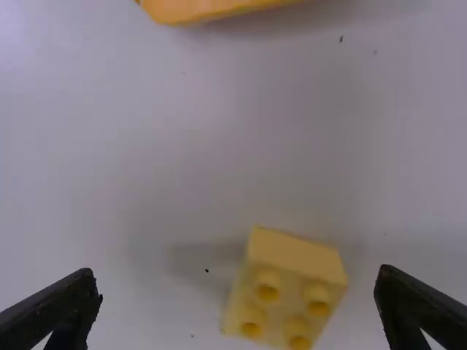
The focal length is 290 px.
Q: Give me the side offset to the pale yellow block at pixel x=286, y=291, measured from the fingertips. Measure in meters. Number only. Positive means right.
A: +0.015
